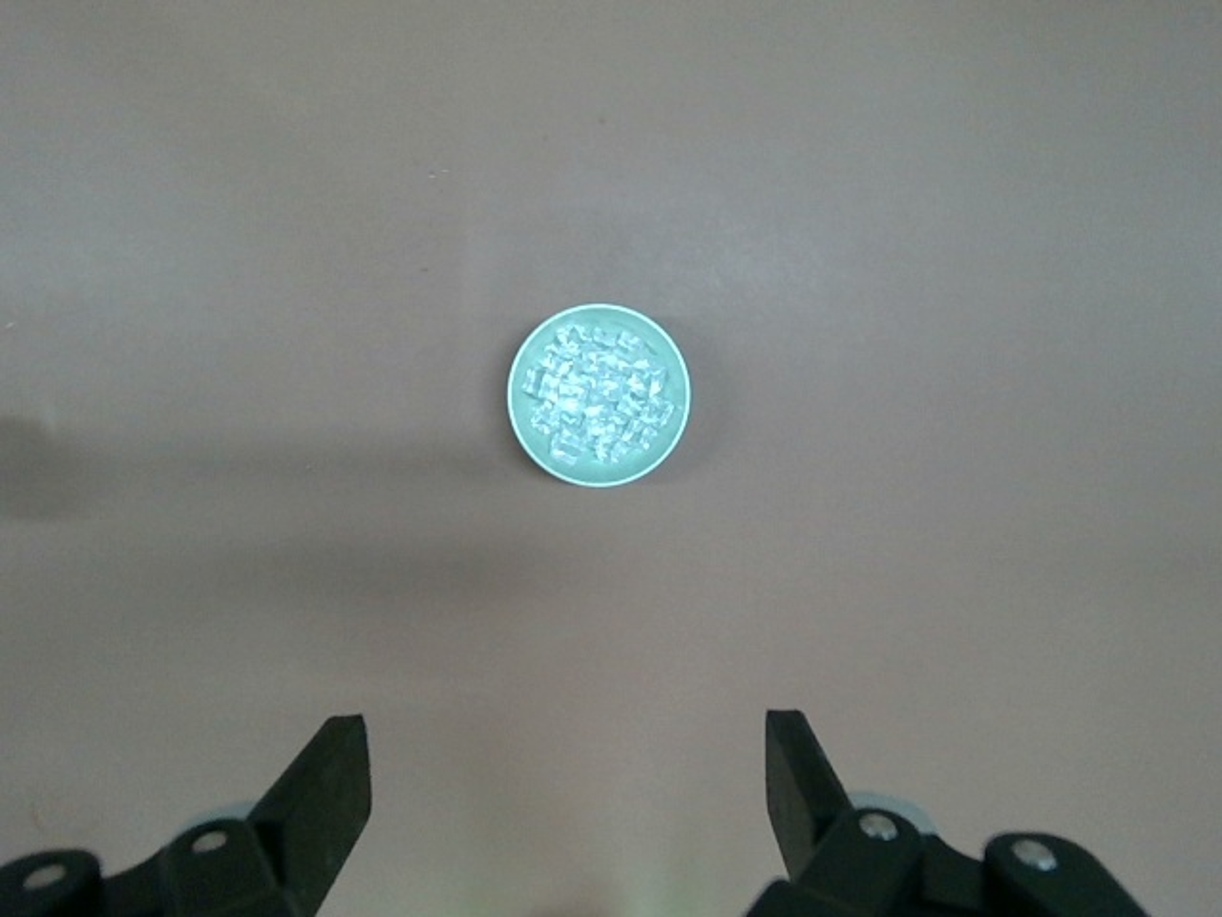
Q: What distance separates the ice at <602, 390> from the bowl at <520, 400>? Give it in mm.
A: About 64 mm apart.
Q: For my lab report, what is the width of the ice at <602, 390>? Give it in mm.
A: Maybe 105 mm.
